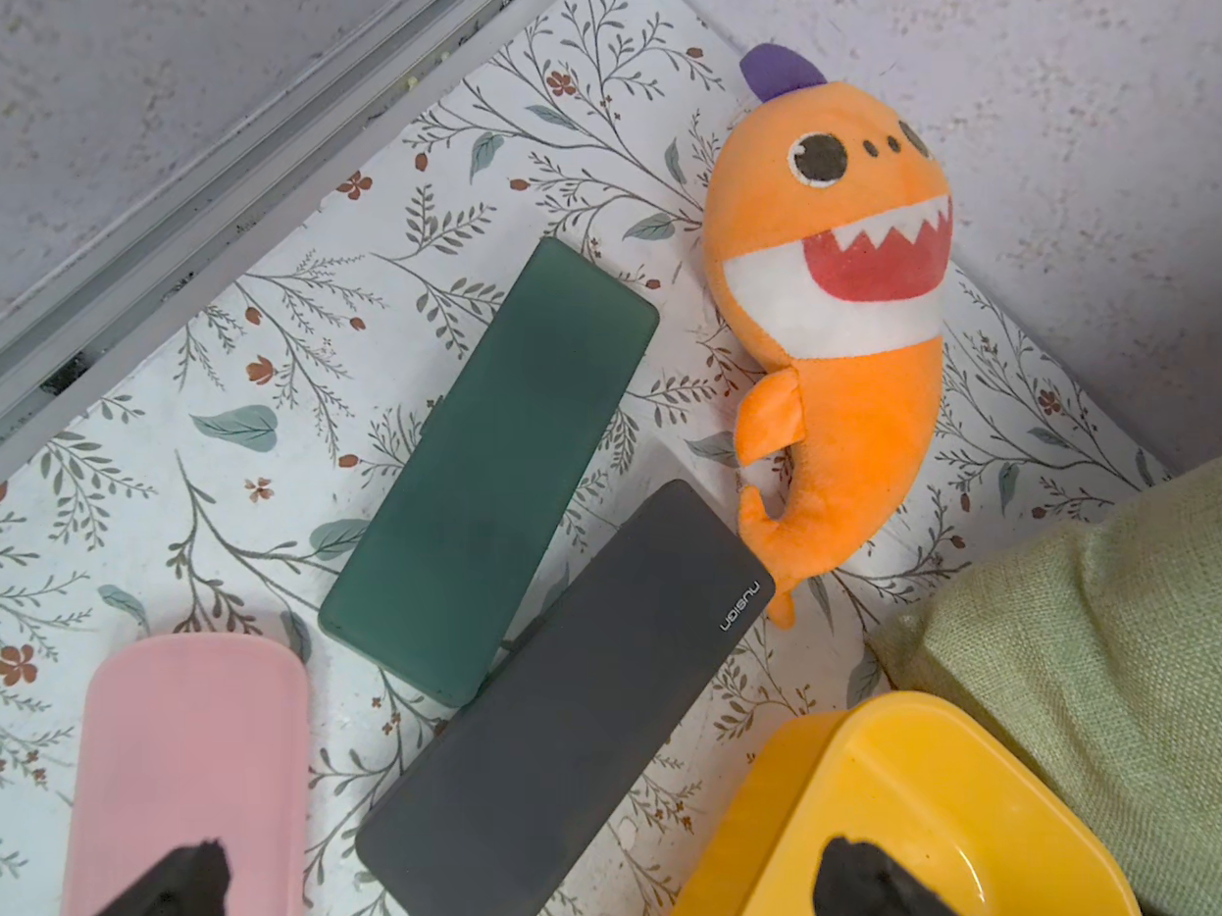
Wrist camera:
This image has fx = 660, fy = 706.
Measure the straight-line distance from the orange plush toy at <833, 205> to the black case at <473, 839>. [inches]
11 in
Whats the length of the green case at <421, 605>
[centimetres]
19 cm
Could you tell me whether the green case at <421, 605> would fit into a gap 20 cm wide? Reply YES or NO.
YES
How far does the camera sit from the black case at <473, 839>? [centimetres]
24 cm
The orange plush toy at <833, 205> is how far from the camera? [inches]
10 in
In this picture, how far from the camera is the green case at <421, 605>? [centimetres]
25 cm
